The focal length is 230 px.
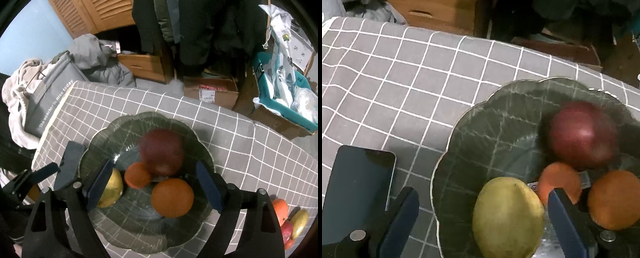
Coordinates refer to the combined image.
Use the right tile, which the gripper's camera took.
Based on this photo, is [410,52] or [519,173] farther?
[410,52]

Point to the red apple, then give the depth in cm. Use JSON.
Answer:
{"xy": [583, 135], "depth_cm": 18.8}

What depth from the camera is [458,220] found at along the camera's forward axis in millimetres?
176

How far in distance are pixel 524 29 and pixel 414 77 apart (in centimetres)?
53.1

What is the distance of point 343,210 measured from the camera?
7.40 inches

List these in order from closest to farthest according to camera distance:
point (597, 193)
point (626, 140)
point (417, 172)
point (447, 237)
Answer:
point (626, 140)
point (447, 237)
point (597, 193)
point (417, 172)

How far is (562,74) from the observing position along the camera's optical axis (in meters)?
0.277

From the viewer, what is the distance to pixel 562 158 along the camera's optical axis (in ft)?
0.683

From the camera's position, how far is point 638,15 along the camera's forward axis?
0.430 m

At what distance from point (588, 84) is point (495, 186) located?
19.5 cm

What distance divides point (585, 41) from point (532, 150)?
2.068 feet

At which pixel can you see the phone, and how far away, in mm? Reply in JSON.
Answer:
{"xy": [355, 196], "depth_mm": 198}

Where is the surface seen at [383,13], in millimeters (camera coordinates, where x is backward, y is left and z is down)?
(-620, 319, -378)

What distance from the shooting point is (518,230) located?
15.3 centimetres

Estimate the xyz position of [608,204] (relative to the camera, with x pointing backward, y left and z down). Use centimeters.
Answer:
(-17.8, -11.9, 7.0)

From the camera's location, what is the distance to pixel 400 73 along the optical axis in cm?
27.1

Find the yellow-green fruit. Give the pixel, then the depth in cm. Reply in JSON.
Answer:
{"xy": [508, 221], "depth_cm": 15.5}

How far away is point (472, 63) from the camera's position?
27.5 centimetres

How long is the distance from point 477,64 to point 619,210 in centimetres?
23.1

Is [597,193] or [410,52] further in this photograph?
[410,52]
